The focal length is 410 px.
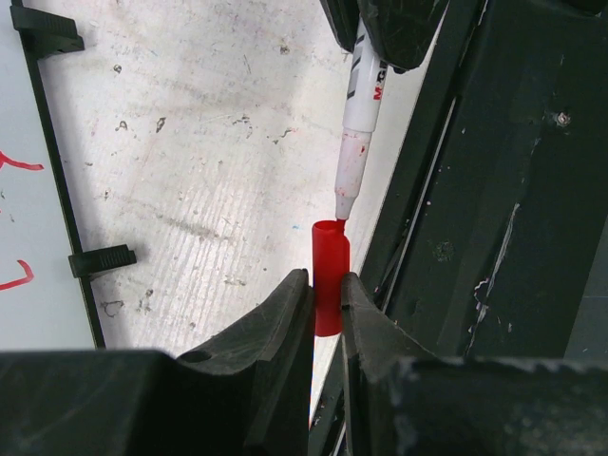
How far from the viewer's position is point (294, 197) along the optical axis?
278mm

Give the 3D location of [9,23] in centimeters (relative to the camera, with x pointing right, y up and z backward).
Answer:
(-16.5, 11.6, -24.7)

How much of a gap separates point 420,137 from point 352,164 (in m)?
0.180

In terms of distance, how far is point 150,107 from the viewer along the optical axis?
27.6 cm

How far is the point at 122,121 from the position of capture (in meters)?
0.275

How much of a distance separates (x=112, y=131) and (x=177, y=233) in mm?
77

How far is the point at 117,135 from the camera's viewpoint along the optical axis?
0.275m

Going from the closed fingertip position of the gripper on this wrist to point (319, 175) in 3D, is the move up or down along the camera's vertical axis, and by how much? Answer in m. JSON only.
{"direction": "up", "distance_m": 0.054}

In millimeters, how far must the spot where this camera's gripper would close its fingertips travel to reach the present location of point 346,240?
18

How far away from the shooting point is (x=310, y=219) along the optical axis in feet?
0.912

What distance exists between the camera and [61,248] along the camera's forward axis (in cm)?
24.3

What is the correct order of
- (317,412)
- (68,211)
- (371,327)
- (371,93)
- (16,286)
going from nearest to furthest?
(371,327)
(371,93)
(16,286)
(68,211)
(317,412)

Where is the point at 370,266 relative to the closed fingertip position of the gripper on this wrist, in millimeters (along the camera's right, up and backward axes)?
(38, -8, -130)

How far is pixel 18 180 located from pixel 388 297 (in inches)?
8.99

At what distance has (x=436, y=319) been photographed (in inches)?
10.94

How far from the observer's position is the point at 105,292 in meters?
0.272

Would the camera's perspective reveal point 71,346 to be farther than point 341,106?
No

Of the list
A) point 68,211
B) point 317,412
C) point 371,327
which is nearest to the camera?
point 371,327

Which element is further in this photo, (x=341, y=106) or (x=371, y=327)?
(x=341, y=106)

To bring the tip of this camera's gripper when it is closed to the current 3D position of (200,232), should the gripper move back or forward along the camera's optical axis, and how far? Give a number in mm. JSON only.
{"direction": "forward", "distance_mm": 126}

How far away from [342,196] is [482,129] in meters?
0.202

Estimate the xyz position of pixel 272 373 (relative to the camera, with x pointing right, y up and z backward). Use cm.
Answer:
(-0.5, -2.4, -6.9)

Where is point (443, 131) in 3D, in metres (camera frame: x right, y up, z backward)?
(0.099, 0.068, -0.284)

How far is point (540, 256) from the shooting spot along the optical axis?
0.920 ft

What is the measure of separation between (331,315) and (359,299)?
0.124 ft

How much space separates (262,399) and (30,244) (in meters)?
0.220

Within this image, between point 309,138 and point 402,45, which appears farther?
point 309,138
